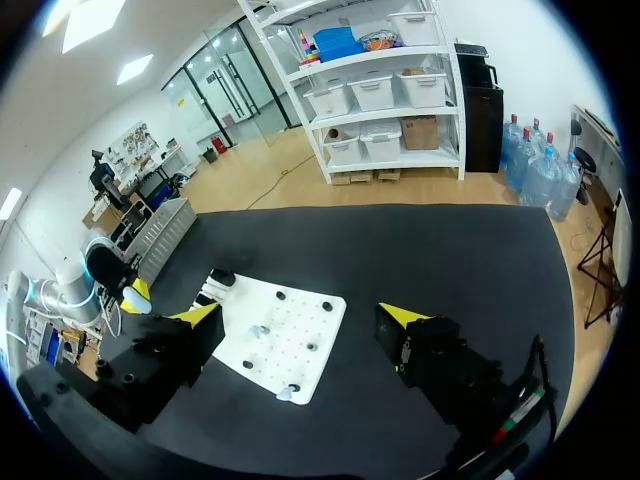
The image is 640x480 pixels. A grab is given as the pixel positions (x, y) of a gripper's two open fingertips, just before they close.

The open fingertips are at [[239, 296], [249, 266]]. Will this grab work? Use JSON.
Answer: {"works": false, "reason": "misses"}

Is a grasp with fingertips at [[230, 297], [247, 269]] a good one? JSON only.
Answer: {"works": false, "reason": "slips"}

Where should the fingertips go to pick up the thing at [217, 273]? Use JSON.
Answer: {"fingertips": [[220, 290], [230, 269]]}

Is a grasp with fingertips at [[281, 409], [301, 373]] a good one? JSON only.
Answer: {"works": true}

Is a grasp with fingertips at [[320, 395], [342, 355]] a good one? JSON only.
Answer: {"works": false, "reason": "misses"}

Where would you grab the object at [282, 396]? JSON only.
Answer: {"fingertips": [[279, 389], [307, 393]]}

